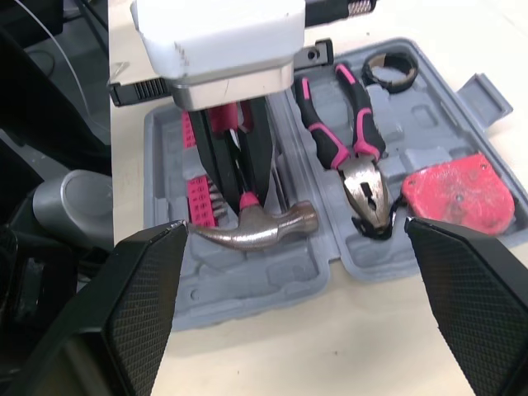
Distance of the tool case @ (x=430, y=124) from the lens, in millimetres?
Somewhere near 243 mm.
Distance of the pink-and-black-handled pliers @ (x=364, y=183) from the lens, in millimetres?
Somewhere near 221 mm.
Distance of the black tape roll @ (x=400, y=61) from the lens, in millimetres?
Somewhere near 278 mm.
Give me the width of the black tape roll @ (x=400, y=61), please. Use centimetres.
Looks like 4.3 cm.
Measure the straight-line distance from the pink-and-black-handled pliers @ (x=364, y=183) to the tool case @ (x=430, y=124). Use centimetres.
Roughly 7.7 cm.
